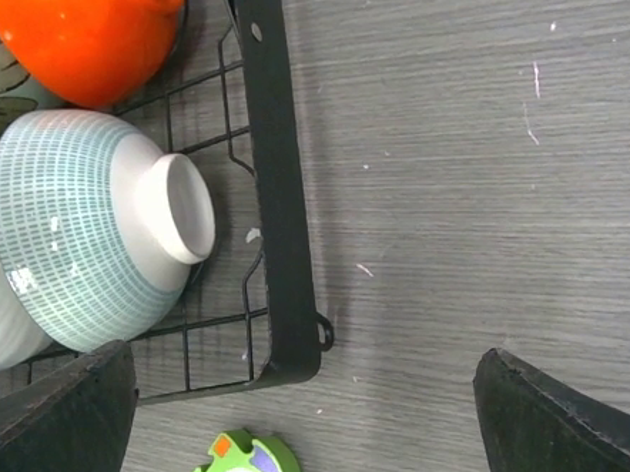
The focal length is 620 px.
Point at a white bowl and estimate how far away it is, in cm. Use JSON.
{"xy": [99, 201], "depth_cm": 23.9}
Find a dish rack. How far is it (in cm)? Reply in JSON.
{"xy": [241, 337], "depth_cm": 31.7}
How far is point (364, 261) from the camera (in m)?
0.294
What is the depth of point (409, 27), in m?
0.300
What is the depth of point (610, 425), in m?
0.094
